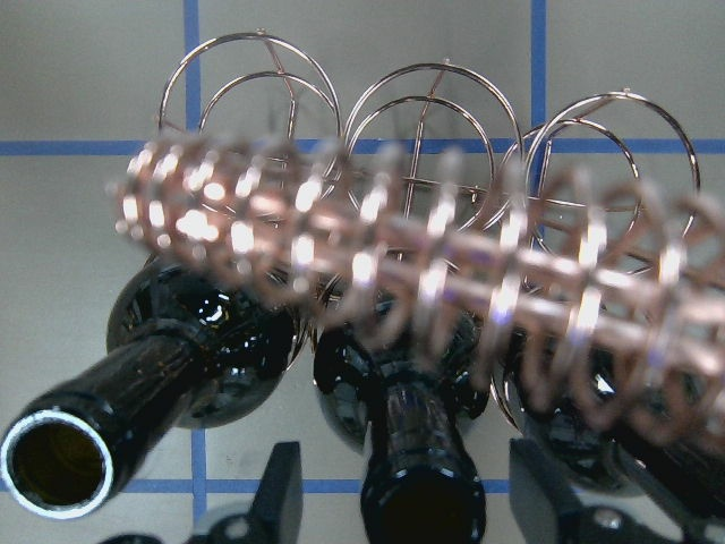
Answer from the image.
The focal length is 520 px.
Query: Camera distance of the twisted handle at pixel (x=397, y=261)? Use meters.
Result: 0.049 meters.
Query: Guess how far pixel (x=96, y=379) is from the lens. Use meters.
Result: I'd estimate 0.123 meters.
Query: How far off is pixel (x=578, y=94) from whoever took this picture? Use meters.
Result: I'd say 0.356 meters.
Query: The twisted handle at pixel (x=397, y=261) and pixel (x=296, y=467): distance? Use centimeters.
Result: They're about 10.5 centimeters apart.
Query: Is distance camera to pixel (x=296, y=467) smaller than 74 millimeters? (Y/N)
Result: N
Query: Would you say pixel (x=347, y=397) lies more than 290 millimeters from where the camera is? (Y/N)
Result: N
